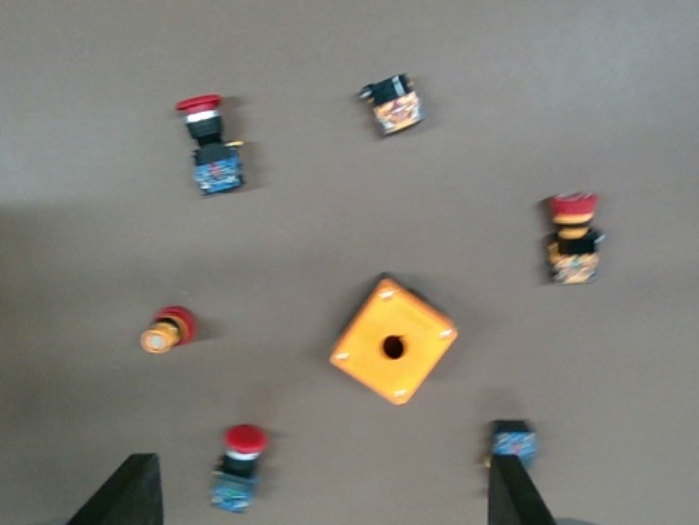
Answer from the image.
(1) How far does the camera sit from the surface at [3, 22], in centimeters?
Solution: The surface at [3, 22] sits about 48.7 centimetres away.
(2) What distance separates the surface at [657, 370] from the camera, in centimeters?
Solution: The camera is 51.4 centimetres from the surface at [657, 370].
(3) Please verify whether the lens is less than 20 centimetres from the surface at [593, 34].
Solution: no
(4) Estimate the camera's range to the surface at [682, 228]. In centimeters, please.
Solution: Depth: 48.7 centimetres.
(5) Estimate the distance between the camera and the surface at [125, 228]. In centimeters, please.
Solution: The camera is 51.5 centimetres from the surface at [125, 228].
